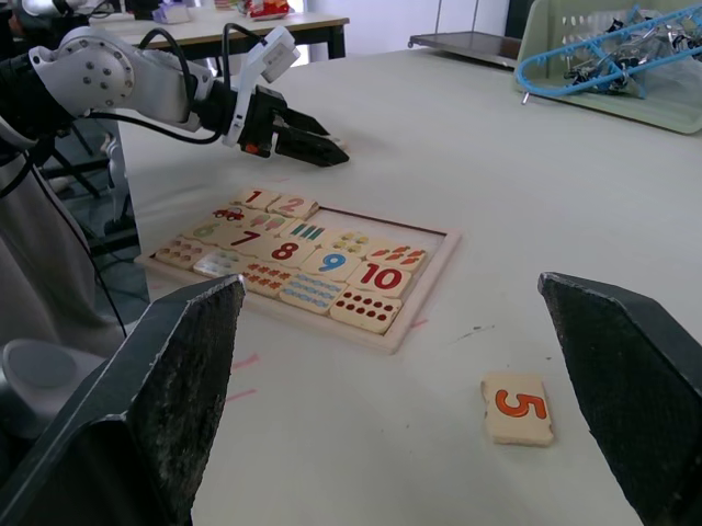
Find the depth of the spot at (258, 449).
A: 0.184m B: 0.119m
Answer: A
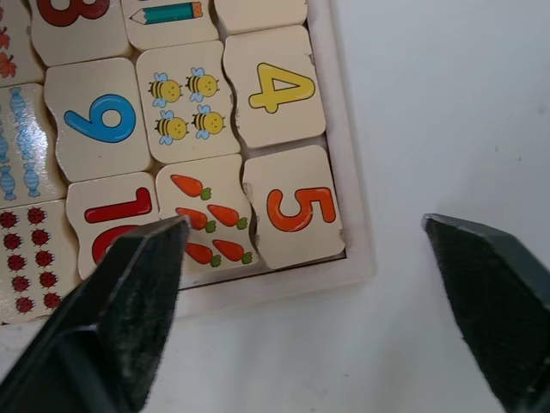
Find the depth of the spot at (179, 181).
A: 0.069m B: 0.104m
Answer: B
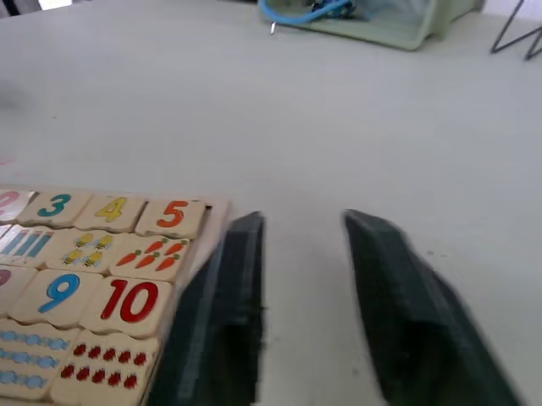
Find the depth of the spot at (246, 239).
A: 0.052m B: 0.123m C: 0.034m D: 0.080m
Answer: D
